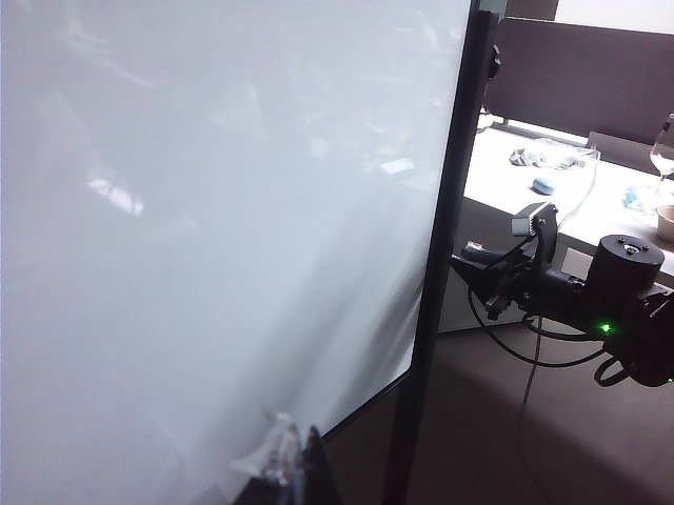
From where this photo was taken, how far away is the whiteboard located at (212, 210) (m)? A rough figure will do. Answer: 0.34
Side offset from my fingertips to the whiteboard located at (212, 210) (m)? A rough figure will do. Answer: 0.09 to the left
